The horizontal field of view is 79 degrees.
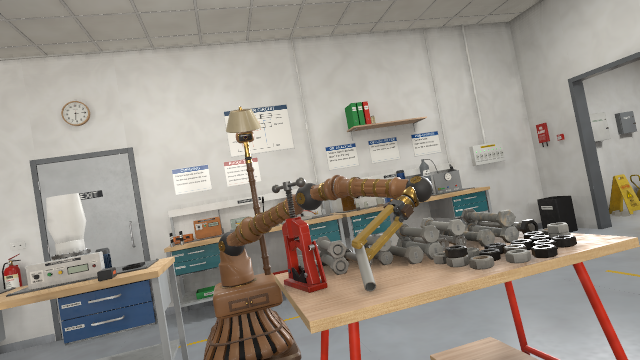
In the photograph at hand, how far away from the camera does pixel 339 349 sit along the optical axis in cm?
280.8

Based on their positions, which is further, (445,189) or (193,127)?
(445,189)

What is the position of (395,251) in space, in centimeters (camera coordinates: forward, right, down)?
(147.7, 28.7, 27.2)

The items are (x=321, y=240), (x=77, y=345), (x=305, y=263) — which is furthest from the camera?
(x=77, y=345)

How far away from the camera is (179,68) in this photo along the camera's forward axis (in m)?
5.013

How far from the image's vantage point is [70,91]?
4.694 m

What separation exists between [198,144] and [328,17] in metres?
2.333

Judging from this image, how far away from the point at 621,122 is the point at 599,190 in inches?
81.83

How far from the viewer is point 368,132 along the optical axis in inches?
218.59

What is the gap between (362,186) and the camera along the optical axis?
1.528 meters

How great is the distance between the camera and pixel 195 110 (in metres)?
5.018

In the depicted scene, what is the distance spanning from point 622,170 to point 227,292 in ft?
23.779

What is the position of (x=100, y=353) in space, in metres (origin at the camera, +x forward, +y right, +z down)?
(3.703, -2.096, 1.656)

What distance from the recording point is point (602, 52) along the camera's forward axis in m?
4.888

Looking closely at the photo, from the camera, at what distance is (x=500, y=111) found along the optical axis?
6.097 meters

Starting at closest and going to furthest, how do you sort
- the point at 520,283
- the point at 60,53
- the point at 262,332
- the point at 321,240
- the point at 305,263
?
the point at 305,263
the point at 321,240
the point at 262,332
the point at 520,283
the point at 60,53

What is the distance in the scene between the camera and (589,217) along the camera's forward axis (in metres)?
5.436

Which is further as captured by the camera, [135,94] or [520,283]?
[135,94]

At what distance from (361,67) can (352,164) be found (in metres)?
1.423

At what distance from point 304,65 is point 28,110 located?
341.7 cm

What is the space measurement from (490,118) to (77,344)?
6.212 metres

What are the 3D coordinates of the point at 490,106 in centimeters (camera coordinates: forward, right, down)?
(606.2, 266.5, -114.9)

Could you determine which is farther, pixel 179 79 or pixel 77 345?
pixel 179 79
